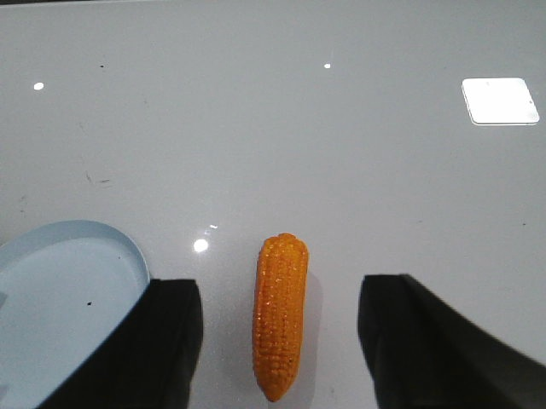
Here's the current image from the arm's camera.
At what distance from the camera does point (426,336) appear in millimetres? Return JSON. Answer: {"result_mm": 89}
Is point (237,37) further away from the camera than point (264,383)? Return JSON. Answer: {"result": true}
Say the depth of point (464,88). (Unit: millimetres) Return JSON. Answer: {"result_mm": 533}
